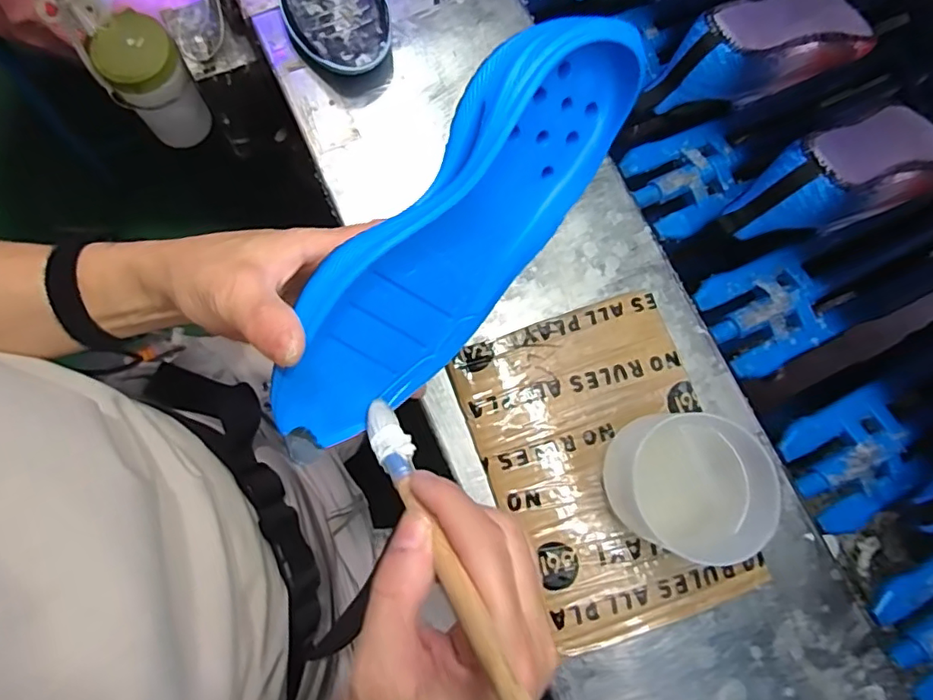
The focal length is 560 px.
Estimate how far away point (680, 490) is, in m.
0.345
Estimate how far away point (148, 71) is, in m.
0.552
